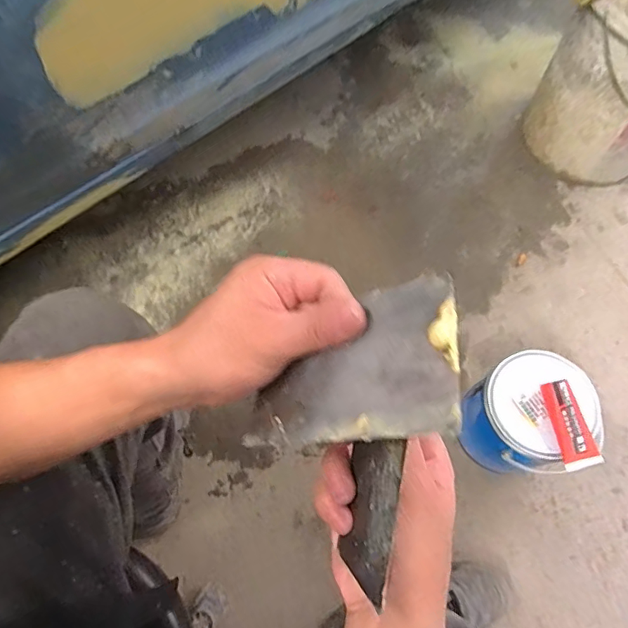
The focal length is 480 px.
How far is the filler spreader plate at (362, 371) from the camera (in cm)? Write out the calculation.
Opposite edges: (255, 402), (460, 402)
Real size ≈ 10.2 cm
Apparent size = 460 - 255 = 205 px
Distance = focal length * real size / apparent size = 480 * 10.2 / 205 = 23.9 cm
